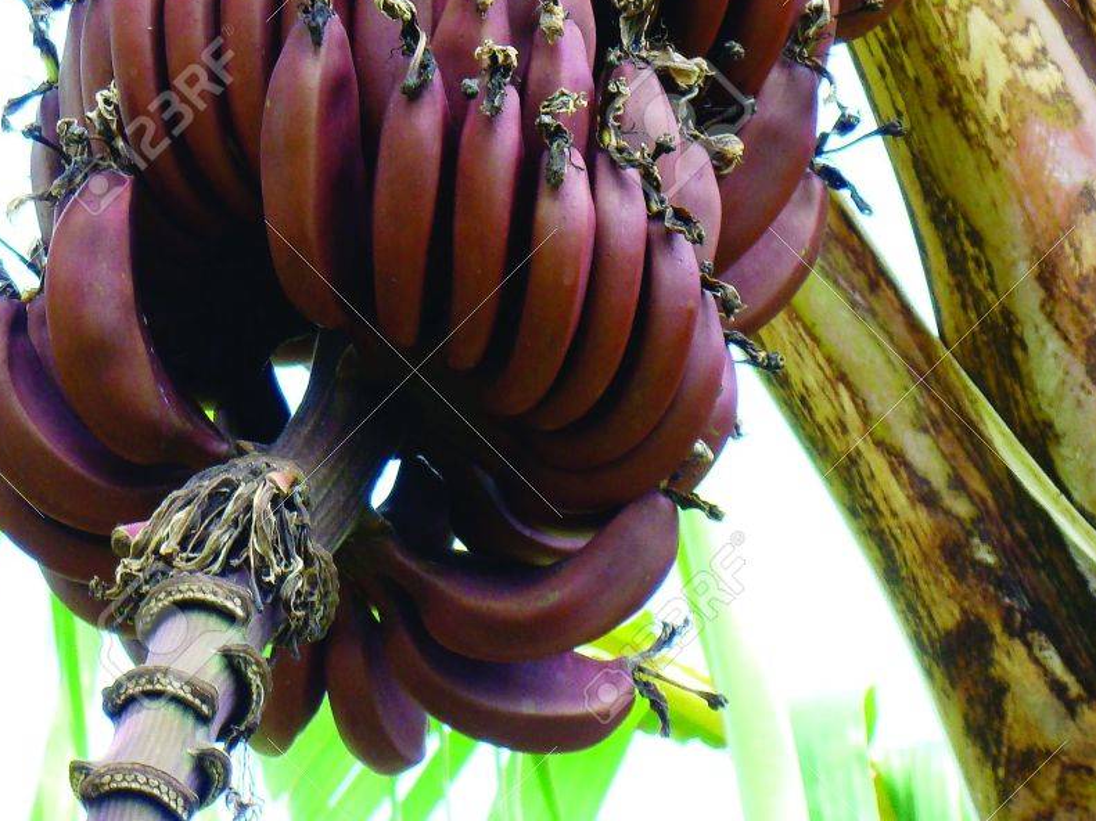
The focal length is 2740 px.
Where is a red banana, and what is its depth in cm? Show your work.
Position in the image: (117, 337)
Edge pixels: (69, 201), (155, 460)
Size in the image = sqrt((155 - 69)^2 + (460 - 201)^2) = 273 px
True size ≈ 12.5 cm
Depth = focal length * true size / size in the image = 2740 * 12.5 / 273 = 125.5 cm
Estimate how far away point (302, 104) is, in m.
1.243
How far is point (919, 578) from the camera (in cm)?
166.9
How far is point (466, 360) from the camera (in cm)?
126.6
